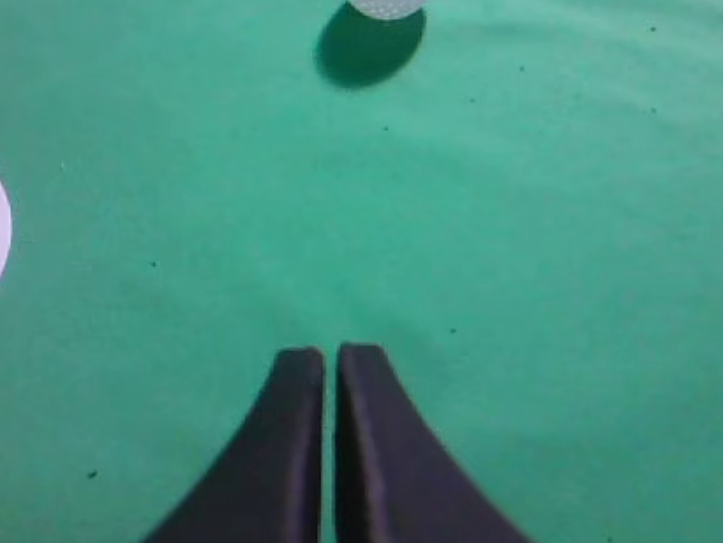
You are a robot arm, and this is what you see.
What's the distance to the surface at 25,238 from the camera position?
Answer:
309 mm.
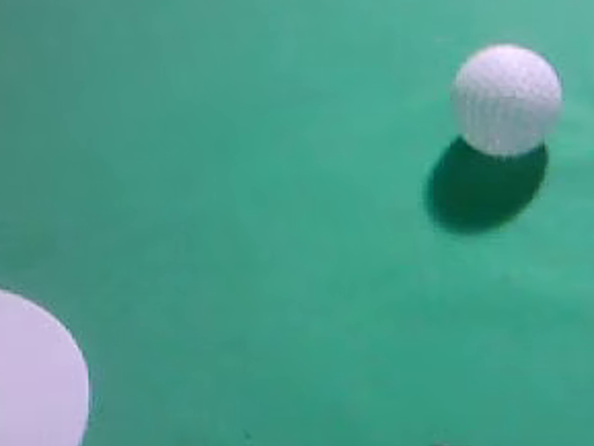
What's the distance to the surface at 346,321 from the camera position?
Answer:
336 mm.
